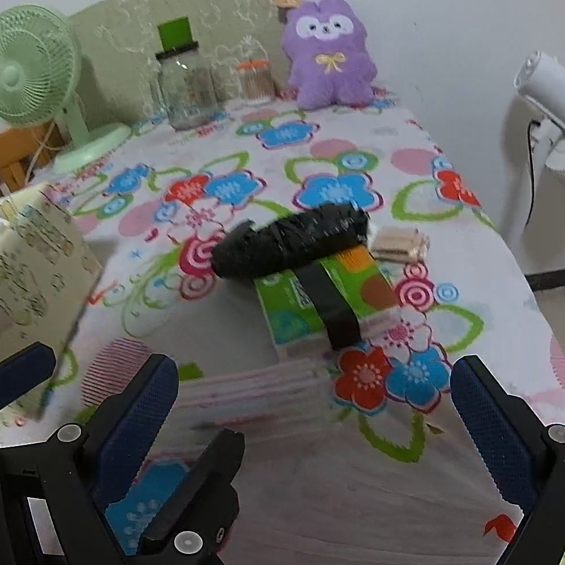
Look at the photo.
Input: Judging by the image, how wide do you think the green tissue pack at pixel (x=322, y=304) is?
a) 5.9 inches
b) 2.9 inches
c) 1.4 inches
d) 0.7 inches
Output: b
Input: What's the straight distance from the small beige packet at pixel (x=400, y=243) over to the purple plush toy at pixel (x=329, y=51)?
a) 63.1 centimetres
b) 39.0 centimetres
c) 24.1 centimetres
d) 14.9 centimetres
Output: b
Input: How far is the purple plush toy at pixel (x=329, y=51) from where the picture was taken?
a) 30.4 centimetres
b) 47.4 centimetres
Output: b
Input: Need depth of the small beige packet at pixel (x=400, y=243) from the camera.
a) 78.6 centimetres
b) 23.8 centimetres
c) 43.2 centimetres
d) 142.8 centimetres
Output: b
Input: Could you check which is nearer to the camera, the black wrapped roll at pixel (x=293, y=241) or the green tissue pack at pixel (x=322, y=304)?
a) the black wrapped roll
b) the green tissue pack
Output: b
